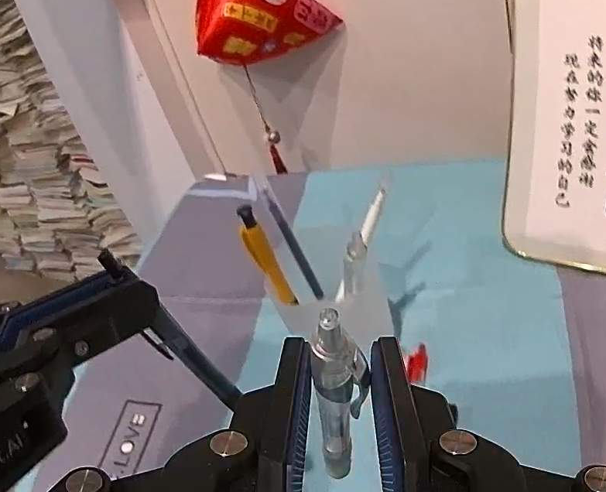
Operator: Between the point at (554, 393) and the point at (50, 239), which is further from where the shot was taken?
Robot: the point at (50, 239)
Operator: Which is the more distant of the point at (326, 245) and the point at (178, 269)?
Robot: the point at (178, 269)
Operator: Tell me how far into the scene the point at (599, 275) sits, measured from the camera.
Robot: ~32.9 cm
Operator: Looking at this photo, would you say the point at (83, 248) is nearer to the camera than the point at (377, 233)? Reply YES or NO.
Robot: NO
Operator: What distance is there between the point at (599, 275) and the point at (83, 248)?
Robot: ~130.8 cm
